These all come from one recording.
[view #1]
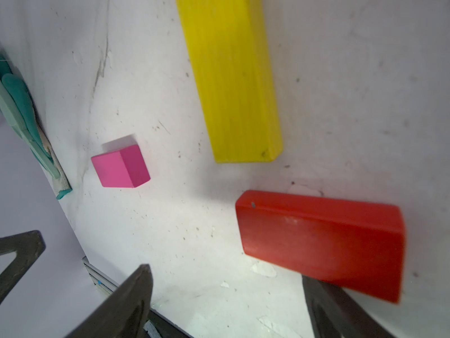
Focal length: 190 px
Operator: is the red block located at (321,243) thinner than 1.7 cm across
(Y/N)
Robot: N.
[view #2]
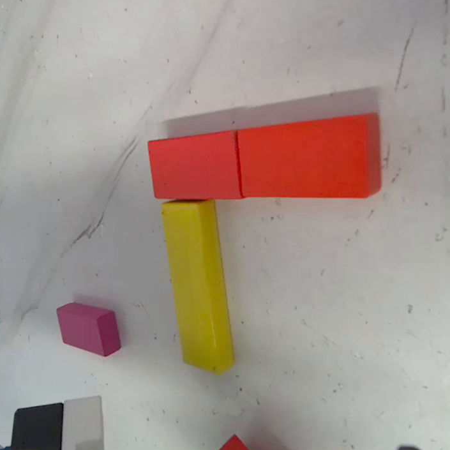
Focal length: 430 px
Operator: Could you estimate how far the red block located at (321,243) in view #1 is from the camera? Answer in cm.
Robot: 7.1 cm.
